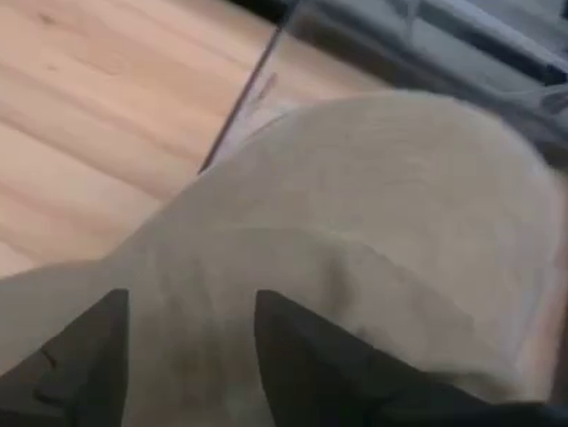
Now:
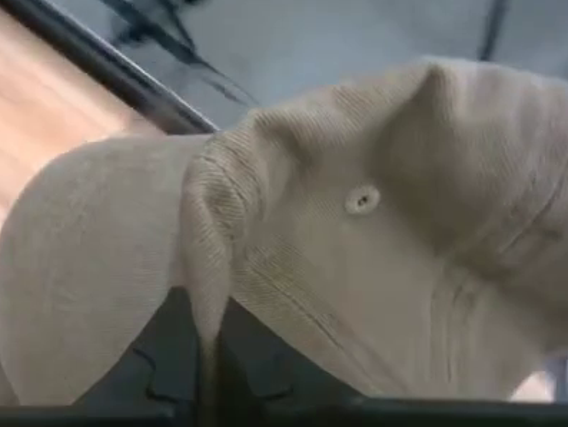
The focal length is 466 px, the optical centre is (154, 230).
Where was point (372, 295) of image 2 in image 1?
out of view
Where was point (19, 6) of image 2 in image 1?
out of view
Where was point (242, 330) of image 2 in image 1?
on the gripper
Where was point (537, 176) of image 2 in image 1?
out of view
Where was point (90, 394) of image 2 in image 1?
on the gripper
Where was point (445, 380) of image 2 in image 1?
out of view
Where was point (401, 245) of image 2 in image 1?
out of view
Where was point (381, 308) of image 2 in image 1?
out of view
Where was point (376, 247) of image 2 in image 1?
out of view
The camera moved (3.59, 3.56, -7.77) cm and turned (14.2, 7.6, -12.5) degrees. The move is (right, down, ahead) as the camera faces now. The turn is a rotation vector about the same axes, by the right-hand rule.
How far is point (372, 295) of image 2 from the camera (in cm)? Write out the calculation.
In image 1: out of view, so can't triangulate
Estimated depth ≈ 17.4 cm
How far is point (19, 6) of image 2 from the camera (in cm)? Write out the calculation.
In image 1: out of view, so can't triangulate
Estimated depth ≈ 38.0 cm
